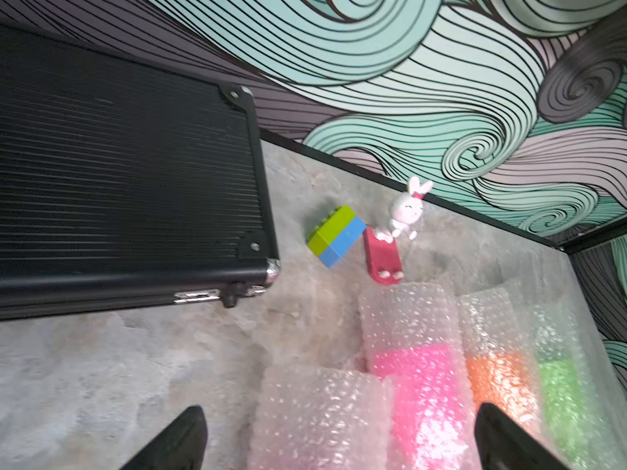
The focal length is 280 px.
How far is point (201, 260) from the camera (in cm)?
21.1
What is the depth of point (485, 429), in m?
0.088
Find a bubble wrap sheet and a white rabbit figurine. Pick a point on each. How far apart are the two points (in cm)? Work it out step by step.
Bubble wrap sheet: at (499, 347), depth ≈ 31.3 cm
White rabbit figurine: at (407, 205), depth ≈ 33.3 cm
Gap in the image plane ≈ 18.1 cm
Depth gap = 33.3 − 31.3 = 2.0 cm
Total distance = √(gap in the image plane² + depth gap²) = √(18.1² + 2.0²) = 18.2 cm
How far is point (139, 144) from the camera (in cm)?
22.2
